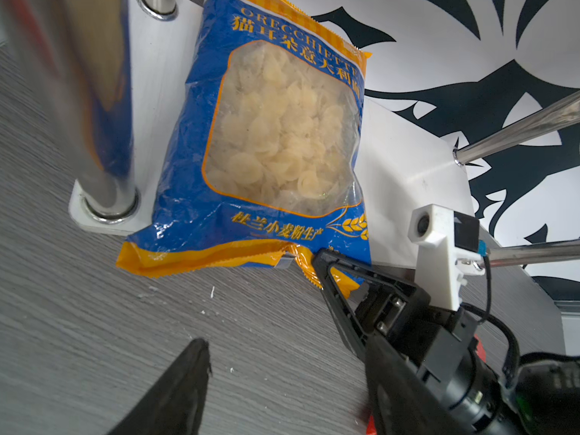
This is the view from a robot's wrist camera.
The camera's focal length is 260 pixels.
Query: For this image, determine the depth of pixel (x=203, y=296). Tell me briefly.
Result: 0.234 m or so.
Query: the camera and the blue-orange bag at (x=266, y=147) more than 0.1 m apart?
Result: yes
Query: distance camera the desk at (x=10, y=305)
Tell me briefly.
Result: 0.168 m from the camera.
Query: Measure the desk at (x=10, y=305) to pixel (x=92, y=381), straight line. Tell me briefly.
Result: They're about 0.073 m apart.
